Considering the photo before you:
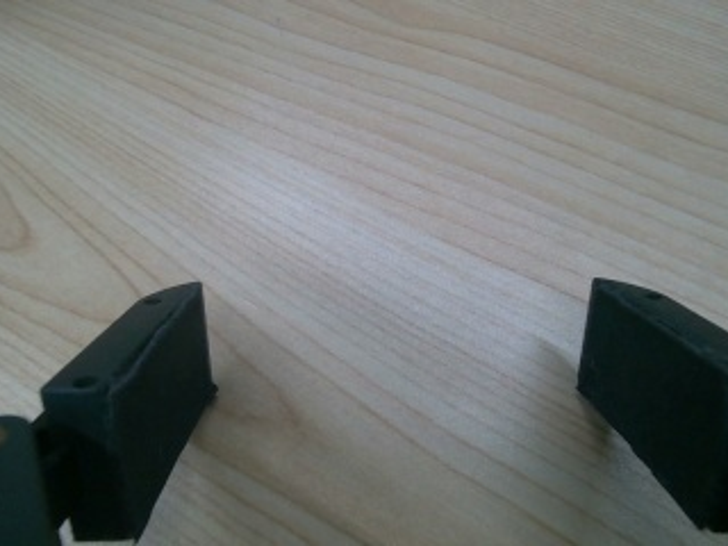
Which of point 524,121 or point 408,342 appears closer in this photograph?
point 408,342

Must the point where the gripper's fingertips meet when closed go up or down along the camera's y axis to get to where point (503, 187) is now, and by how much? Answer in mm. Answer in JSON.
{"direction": "up", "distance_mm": 29}

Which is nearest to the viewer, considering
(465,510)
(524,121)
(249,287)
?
(465,510)

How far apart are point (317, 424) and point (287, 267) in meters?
0.038

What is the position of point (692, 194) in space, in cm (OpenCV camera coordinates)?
(8.6, -2.1, 13.0)

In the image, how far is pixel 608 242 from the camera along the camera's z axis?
123 mm

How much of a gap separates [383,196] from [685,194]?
79 millimetres

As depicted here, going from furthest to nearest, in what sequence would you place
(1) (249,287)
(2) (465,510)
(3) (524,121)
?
(3) (524,121) > (1) (249,287) > (2) (465,510)

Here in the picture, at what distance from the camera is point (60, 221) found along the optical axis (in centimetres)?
12.4

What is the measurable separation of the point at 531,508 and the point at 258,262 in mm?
78

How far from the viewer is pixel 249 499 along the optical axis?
0.094m

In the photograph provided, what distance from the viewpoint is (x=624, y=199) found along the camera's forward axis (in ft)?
0.422

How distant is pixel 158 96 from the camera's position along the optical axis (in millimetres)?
144

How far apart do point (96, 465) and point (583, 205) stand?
11.9 centimetres

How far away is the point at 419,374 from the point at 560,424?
0.100 feet

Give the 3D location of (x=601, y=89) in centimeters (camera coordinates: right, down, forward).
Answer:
(7.0, -5.4, 14.7)

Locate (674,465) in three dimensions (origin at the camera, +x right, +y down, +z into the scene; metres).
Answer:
(0.043, 0.027, 0.069)

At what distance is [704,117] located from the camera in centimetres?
14.3

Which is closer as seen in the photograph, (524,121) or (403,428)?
(403,428)

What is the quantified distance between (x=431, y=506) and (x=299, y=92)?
11.5cm

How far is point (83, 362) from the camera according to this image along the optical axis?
0.204 ft

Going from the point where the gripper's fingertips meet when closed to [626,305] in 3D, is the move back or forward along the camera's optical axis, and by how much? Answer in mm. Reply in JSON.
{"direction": "back", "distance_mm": 36}

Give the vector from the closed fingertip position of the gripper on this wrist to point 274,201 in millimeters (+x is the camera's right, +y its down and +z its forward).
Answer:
(-30, -25, 15)

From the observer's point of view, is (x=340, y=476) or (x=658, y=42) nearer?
(x=340, y=476)

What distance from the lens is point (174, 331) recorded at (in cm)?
7.4

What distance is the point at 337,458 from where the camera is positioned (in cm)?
9.8

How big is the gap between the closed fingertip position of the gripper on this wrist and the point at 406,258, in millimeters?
13
